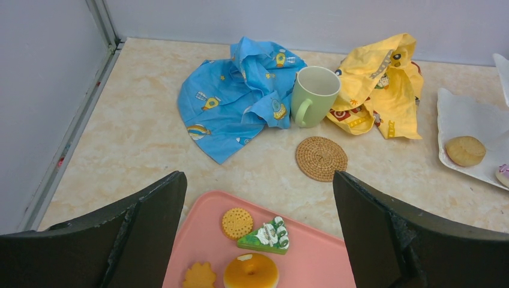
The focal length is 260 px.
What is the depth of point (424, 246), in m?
0.067
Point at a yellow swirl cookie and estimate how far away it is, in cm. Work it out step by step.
Location: (237, 219)
Edge pixels: (223, 230), (250, 215)
Span in the image = √((250 - 223)² + (230 - 215)²) = 31 px
True span ≈ 4.6 cm
Distance = focal length × true span / span in the image = 260 × 4.6 / 31 = 38.6 cm
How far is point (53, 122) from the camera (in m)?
0.484
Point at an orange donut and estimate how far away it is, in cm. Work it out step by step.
Location: (251, 272)
Edge pixels: (225, 270), (277, 270)
Span in the image = 277 - 225 = 52 px
True span ≈ 6.5 cm
Distance = focal length × true span / span in the image = 260 × 6.5 / 52 = 32.5 cm
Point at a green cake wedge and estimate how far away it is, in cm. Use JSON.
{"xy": [268, 239], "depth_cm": 35.3}
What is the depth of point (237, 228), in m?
0.383
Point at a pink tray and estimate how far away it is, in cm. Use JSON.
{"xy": [313, 266], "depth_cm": 37.2}
